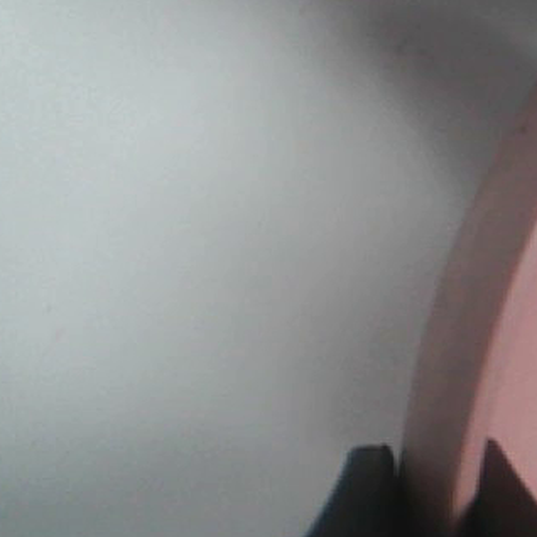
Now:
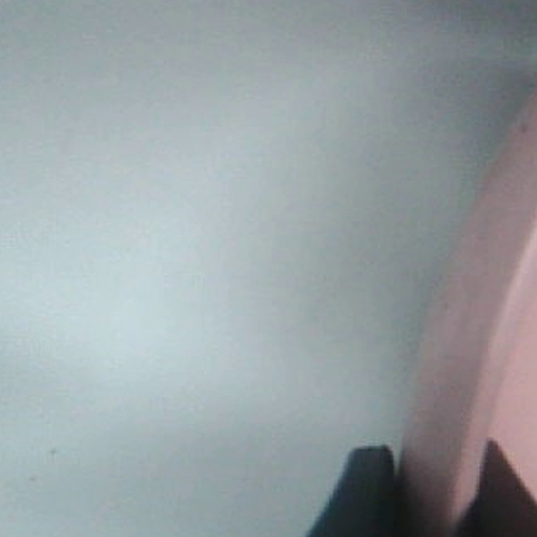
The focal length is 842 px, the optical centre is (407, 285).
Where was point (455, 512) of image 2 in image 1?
moved
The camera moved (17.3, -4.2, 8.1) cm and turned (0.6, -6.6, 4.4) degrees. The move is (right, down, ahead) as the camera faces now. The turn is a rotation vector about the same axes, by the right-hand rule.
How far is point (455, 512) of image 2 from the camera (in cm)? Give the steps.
In image 1: it moved, so can't triangulate
Estimated depth ≈ 9.7 cm
